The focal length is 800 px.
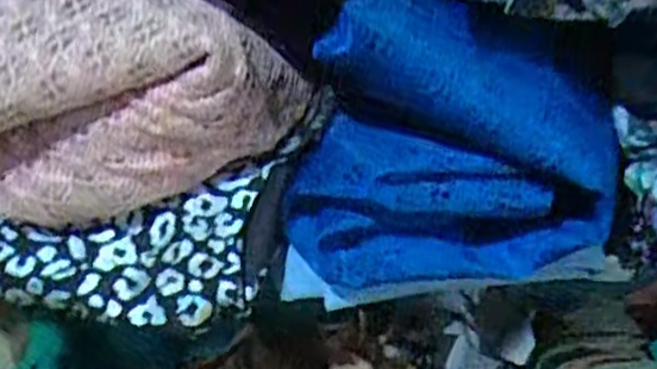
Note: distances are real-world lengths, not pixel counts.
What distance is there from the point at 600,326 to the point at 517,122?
0.372 meters

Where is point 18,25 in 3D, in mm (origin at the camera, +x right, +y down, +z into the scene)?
(-228, -117, 605)

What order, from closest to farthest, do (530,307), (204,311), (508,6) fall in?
(508,6), (204,311), (530,307)

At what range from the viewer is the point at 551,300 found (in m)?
0.874

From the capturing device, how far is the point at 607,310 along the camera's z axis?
0.876 metres

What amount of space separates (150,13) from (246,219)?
190 mm

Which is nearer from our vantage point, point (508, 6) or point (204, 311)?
point (508, 6)

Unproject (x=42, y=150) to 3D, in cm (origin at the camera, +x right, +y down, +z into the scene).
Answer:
(-23.1, -2.7, 65.9)

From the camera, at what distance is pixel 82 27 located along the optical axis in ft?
1.949

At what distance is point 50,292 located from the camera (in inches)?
26.85

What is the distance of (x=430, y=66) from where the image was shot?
1.848 feet

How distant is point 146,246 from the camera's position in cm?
68.7

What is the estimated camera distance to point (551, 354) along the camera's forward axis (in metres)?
0.823

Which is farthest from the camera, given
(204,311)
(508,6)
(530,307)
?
(530,307)

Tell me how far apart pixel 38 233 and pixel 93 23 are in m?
0.208

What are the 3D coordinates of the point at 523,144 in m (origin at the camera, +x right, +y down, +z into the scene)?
(0.138, -0.028, 0.564)

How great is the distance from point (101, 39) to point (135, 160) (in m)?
0.100

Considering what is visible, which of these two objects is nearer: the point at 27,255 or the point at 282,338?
the point at 27,255

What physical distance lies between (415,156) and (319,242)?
0.123 m

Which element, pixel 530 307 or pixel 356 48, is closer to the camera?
pixel 356 48

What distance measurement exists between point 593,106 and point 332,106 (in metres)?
0.226

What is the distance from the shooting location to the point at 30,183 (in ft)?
2.151

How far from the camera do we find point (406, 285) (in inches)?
25.97
